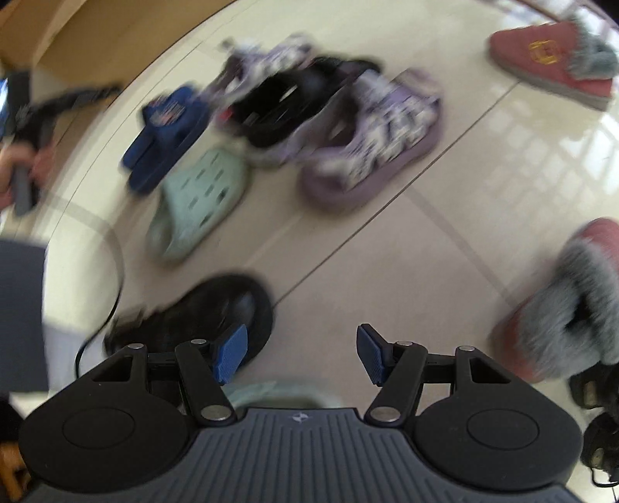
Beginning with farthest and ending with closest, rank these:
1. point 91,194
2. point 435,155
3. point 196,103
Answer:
1. point 91,194
2. point 196,103
3. point 435,155

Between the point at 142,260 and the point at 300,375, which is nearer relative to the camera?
the point at 300,375

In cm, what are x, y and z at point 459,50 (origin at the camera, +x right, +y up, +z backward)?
(21.7, 28.8, -27.2)

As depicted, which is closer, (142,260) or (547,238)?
(547,238)

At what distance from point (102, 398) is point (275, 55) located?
41.5 cm

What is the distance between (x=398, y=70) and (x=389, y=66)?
1.5cm

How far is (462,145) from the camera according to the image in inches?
10.13

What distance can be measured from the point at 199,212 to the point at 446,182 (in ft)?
0.881

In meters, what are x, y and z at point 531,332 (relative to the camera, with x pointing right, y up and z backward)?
(0.145, -0.046, -0.135)

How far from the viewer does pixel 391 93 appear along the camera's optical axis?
0.814 ft

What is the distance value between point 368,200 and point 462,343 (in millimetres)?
168

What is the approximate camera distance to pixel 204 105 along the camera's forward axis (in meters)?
0.391

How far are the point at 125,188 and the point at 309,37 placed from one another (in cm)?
43.5

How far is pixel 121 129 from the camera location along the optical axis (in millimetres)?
546

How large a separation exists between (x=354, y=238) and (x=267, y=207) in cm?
11.1

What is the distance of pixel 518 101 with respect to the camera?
23.4 centimetres

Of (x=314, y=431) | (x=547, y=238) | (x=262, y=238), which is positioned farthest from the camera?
(x=262, y=238)

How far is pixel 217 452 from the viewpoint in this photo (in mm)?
44

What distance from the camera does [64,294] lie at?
20.26 inches

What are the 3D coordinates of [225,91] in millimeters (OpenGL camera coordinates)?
(-100, 222, -322)

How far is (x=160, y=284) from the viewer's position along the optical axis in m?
0.380

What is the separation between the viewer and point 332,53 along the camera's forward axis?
34.6cm
